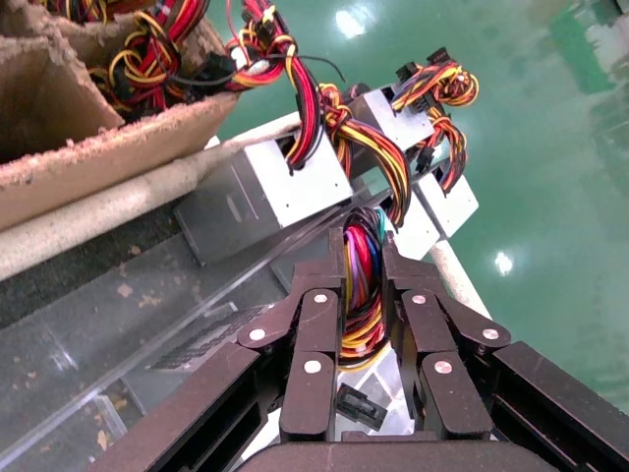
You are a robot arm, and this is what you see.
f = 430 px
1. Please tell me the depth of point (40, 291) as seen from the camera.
32.9 cm
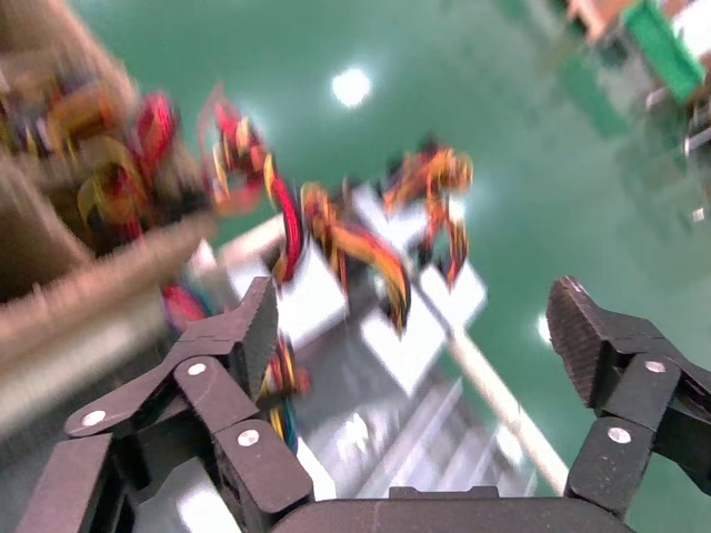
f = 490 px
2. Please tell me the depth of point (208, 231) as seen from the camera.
35.0 cm
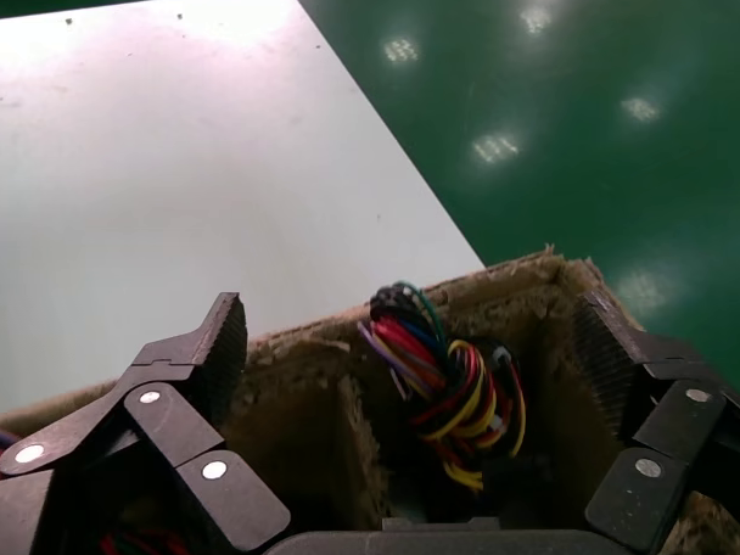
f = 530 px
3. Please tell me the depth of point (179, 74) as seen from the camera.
70.2 cm
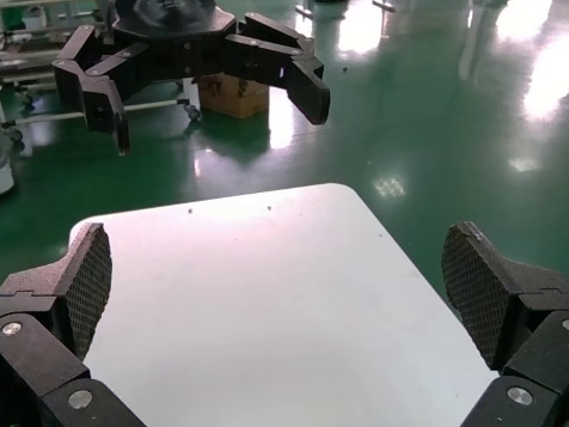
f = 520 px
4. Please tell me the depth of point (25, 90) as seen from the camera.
304.6 cm
